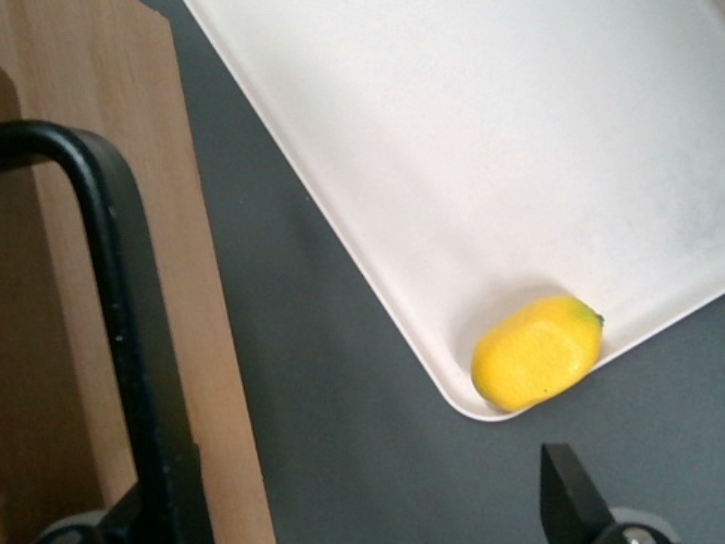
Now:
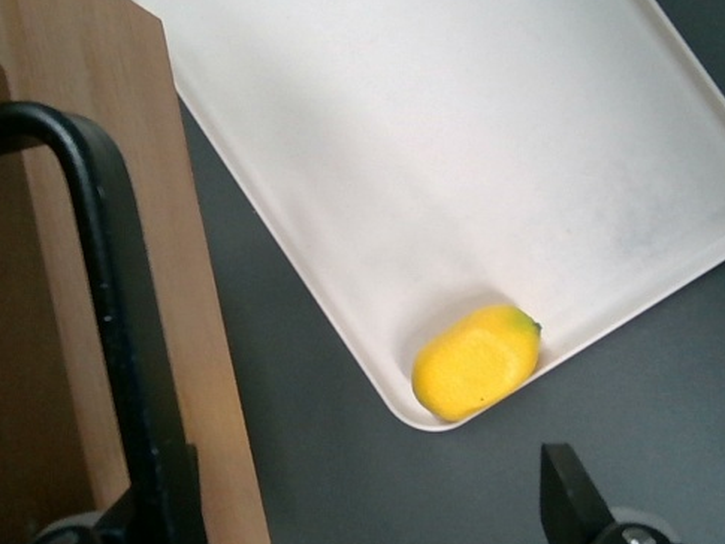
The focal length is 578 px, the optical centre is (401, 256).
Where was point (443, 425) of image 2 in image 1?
[500, 415]
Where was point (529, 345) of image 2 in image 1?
[593, 337]
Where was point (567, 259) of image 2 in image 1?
[628, 251]
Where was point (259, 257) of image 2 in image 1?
[312, 244]
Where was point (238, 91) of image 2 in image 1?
[294, 75]
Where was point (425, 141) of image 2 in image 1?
[486, 129]
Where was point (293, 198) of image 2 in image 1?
[349, 184]
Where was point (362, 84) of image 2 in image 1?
[422, 70]
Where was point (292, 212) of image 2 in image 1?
[347, 199]
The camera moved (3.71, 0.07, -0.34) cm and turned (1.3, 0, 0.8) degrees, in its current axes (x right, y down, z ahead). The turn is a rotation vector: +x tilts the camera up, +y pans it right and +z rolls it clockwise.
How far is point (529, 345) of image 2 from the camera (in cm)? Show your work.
In image 1: (593, 337)
Lens distortion: small
Corrected for the turn = (593, 337) rotated by (-1.3, 0, -0.8) degrees = (595, 348)
Disparity in x = 595 - 529 = 66 px
Pixels from centre = 595 - 401 = 194 px
Depth = (focal length × move right - pixels from centre × move ahead) / disparity = (578 × 3.71 - 194 × (-0.34)) / 66 = (2144.38 - (-65.96)) / 66 = 2210.34 / 66 = 33.5 cm
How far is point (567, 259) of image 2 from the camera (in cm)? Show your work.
In image 1: (628, 251)
Lens distortion: small
Corrected for the turn = (628, 251) rotated by (-1.3, 0, -0.8) degrees = (628, 261)
Disparity in x = 628 - 567 = 61 px
Pixels from centre = 628 - 401 = 227 px
Depth = (focal length × move right - pixels from centre × move ahead) / disparity = (578 × 3.71 - 227 × (-0.34)) / 61 = (2144.38 - (-77.18)) / 61 = 2221.56 / 61 = 36.4 cm
